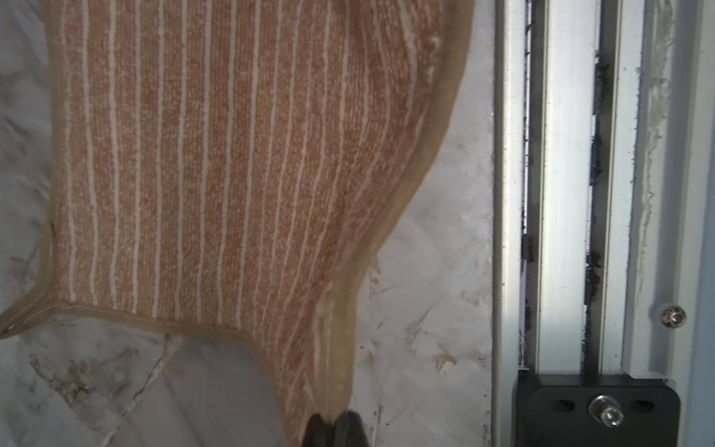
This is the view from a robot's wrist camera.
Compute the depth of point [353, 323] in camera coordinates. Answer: It's 18.5 centimetres away.
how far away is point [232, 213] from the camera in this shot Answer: 17.9 centimetres from the camera.
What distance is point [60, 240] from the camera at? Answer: I'd say 18.8 centimetres.
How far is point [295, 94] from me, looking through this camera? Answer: 17.1 centimetres or so.
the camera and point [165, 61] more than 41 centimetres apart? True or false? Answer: False
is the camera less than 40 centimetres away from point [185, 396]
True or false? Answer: True
